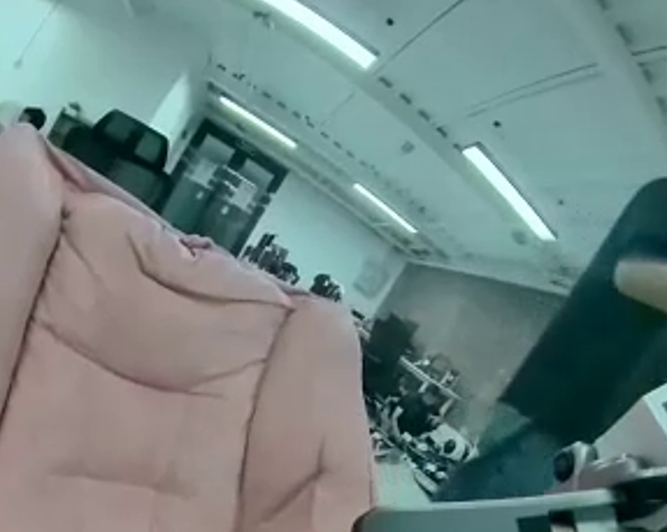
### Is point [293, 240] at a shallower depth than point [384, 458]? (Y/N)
N

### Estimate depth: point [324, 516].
It's roughly 0.386 m from the lens.

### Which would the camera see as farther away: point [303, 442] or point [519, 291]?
Point [519, 291] is more distant.

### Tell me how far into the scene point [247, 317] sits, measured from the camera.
0.544 m or so.

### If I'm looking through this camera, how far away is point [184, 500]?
Around 0.389 m.

